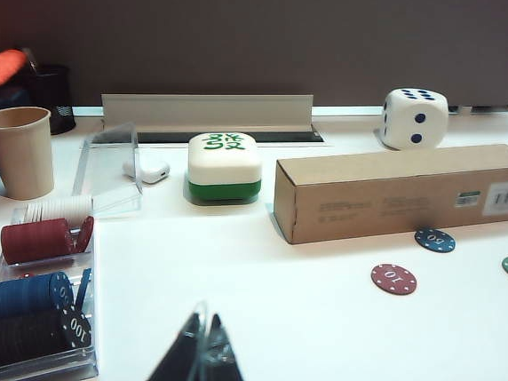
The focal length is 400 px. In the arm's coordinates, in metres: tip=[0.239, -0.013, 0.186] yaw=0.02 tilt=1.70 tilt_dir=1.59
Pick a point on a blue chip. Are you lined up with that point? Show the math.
Blue chip: at (433, 239)
Where the gripper would land if lowered vertically: below the image
Gap right in the image ≈ 0.200 m
Gap up in the image ≈ 0.287 m
Image right, in the arm's axes = (cos(yaw), sin(yaw)) = (cos(0.02), sin(0.02)) = (1.000, 0.020)
Image up, in the arm's axes = (-sin(yaw), cos(yaw)) = (-0.020, 1.000)
Move = gap right × image right + gap up × image up = 0.200 × (1.000, 0.020) + 0.287 × (-0.020, 1.000) = (0.194, 0.291) m
Goal = tip + move = (0.239, -0.013) + (0.194, 0.291) = (0.433, 0.278) m
Distance to move = √(0.194² + 0.291²) = 0.350 m
Lined up (within 0.02 m)? 0.350 ≥ 0.02, so no
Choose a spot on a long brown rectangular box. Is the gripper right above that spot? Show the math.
Long brown rectangular box: at (386, 192)
Where the gripper would land if lowered vertically: below the image
Gap right in the image ≈ 0.149 m
Gap up in the image ≈ 0.294 m
Image right, in the arm's axes = (cos(yaw), sin(yaw)) = (cos(0.02), sin(0.02)) = (1.000, 0.020)
Image up, in the arm's axes = (-sin(yaw), cos(yaw)) = (-0.020, 1.000)
Move = gap right × image right + gap up × image up = 0.149 × (1.000, 0.020) + 0.294 × (-0.020, 1.000) = (0.143, 0.297) m
Goal = tip + move = (0.239, -0.013) + (0.143, 0.297) = (0.382, 0.284) m
Distance to move = √(0.143² + 0.297²) = 0.330 m
Lined up (within 0.02 m)? 0.330 ≥ 0.02, so no
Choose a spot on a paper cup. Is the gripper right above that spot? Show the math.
Paper cup: at (17, 131)
Where the gripper would land if lowered vertically: below the image
Gap right in the image ≈ -0.238 m
Gap up in the image ≈ 0.346 m
Image right, in the arm's axes = (cos(yaw), sin(yaw)) = (cos(0.02), sin(0.02)) = (1.000, 0.020)
Image up, in the arm's axes = (-sin(yaw), cos(yaw)) = (-0.020, 1.000)
Move = gap right × image right + gap up × image up = -0.238 × (1.000, 0.020) + 0.346 × (-0.020, 1.000) = (-0.245, 0.341) m
Goal = tip + move = (0.239, -0.013) + (-0.245, 0.341) = (-0.006, 0.328) m
Distance to move = √((-0.245)² + 0.341²) = 0.420 m
Lined up (within 0.02 m)? 0.420 ≥ 0.02, so no
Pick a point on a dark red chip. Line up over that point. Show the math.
Dark red chip: at (392, 278)
Where the gripper would land if lowered vertically: below the image
Gap right in the image ≈ 0.138 m
Gap up in the image ≈ 0.226 m
Image right, in the arm's axes = (cos(yaw), sin(yaw)) = (cos(0.02), sin(0.02)) = (1.000, 0.020)
Image up, in the arm's axes = (-sin(yaw), cos(yaw)) = (-0.020, 1.000)
Move = gap right × image right + gap up × image up = 0.138 × (1.000, 0.020) + 0.226 × (-0.020, 1.000) = (0.133, 0.229) m
Goal = tip + move = (0.239, -0.013) + (0.133, 0.229) = (0.372, 0.216) m
Distance to move = √(0.133² + 0.229²) = 0.265 m
Lined up to begin with (within 0.02 m)? 0.265 ≥ 0.02, so no
